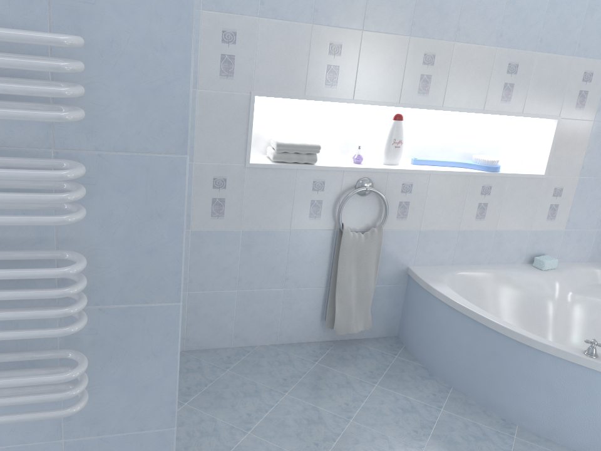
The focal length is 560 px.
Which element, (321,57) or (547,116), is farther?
(547,116)

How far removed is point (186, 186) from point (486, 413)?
2125 mm

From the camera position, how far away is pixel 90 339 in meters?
1.19

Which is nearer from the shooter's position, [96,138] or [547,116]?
[96,138]

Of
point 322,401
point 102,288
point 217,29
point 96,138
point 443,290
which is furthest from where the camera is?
point 443,290

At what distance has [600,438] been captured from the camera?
2.41 meters

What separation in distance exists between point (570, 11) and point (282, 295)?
213 centimetres

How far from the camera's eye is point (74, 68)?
0.90 metres

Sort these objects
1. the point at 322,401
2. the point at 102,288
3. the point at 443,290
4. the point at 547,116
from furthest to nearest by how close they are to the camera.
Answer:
the point at 547,116
the point at 443,290
the point at 322,401
the point at 102,288

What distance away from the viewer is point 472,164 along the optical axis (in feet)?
10.3

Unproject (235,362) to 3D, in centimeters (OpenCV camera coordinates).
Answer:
(-33, 70, 283)

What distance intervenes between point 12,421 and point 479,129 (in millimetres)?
2845

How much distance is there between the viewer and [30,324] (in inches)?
44.9

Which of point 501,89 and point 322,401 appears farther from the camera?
point 501,89

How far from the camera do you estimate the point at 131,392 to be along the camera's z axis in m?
1.26

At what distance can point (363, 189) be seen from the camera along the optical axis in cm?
285

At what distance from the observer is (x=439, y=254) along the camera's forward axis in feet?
10.5

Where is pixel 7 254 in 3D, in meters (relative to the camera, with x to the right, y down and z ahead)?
(-0.55, 0.05, 1.04)

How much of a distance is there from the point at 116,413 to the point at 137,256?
0.39 m

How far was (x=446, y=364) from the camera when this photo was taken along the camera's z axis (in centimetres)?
287

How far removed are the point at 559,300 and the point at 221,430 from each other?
6.85ft

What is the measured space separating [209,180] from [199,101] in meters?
0.37

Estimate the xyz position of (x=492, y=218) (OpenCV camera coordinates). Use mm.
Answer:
(1110, -42, 3224)
